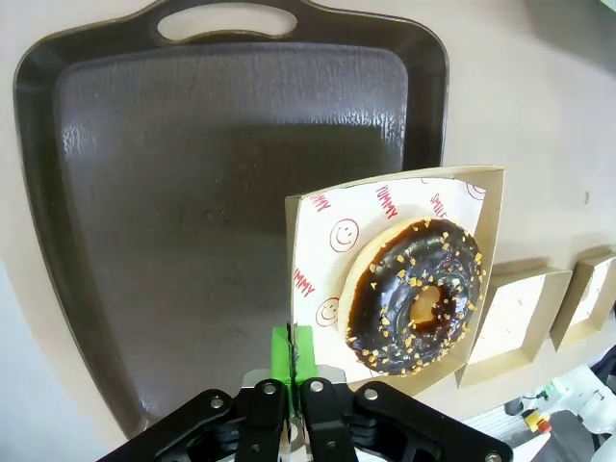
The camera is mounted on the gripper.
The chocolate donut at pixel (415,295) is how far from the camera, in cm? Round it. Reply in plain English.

The camera is separated from the chocolate donut at pixel (415,295) by 15 cm.

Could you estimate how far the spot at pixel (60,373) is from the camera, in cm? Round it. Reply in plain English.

In this image, the depth of the spot at pixel (60,373) is roughly 27 cm.

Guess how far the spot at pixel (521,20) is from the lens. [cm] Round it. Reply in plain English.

The spot at pixel (521,20) is at a depth of 22 cm.

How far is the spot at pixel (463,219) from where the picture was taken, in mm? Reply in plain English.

In camera coordinates, the spot at pixel (463,219) has a depth of 177 mm.

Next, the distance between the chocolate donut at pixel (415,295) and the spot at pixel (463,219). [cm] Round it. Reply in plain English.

The distance from the chocolate donut at pixel (415,295) to the spot at pixel (463,219) is 6 cm.

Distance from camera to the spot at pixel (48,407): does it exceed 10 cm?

yes

